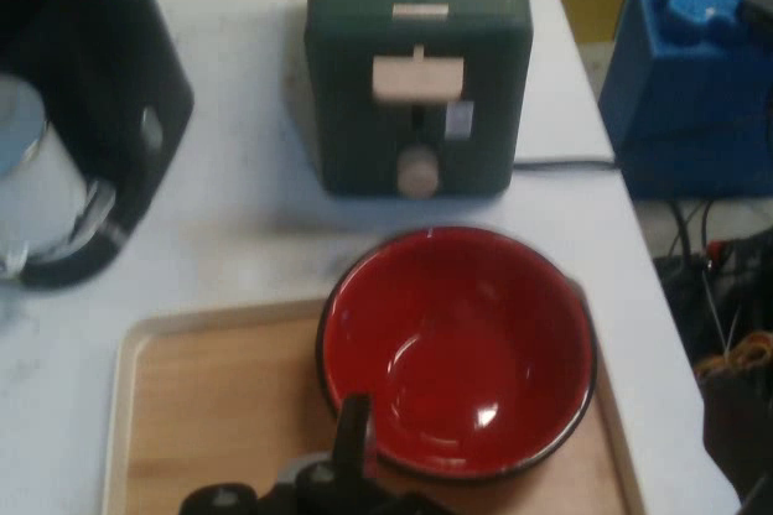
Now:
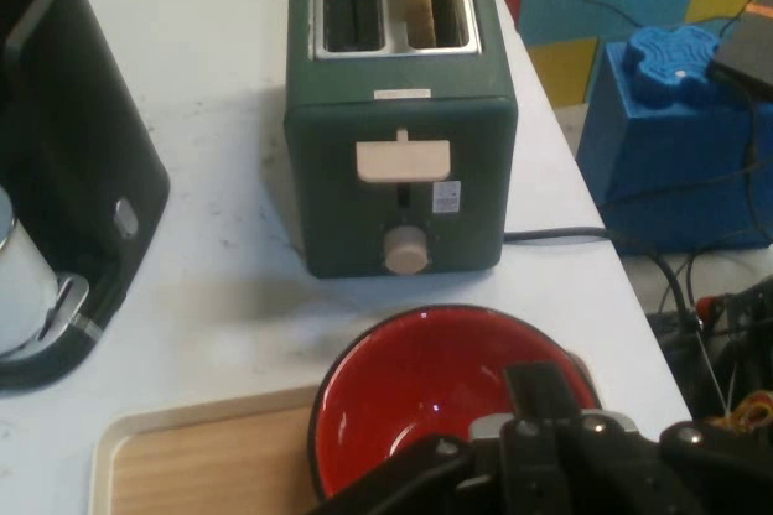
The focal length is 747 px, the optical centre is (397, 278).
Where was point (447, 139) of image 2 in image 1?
[462, 57]
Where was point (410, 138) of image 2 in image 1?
[426, 54]
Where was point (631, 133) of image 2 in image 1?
[656, 71]
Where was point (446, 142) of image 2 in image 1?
[461, 61]
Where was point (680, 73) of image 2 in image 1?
[710, 11]
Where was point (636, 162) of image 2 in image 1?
[658, 102]
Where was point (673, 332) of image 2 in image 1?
[676, 269]
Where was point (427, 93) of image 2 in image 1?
[445, 9]
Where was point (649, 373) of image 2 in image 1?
[647, 300]
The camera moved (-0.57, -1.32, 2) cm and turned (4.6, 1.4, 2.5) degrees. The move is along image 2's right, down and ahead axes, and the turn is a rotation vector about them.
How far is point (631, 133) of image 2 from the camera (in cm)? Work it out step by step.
In image 1: (656, 71)
Lens distortion: small
Without the rotation = (656, 71) rotated by (-4.6, -1.4, -2.5) degrees = (623, 125)
Disparity in x = 623 − 631 = -8 px, too small to triangulate
Estimated depth ≈ 98.8 cm
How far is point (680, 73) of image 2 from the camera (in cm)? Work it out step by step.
In image 1: (710, 11)
Lens distortion: small
Without the rotation = (710, 11) rotated by (-4.6, -1.4, -2.5) degrees = (671, 67)
Disparity in x = 671 − 680 = -9 px, too small to triangulate
Estimated depth ≈ 95.3 cm
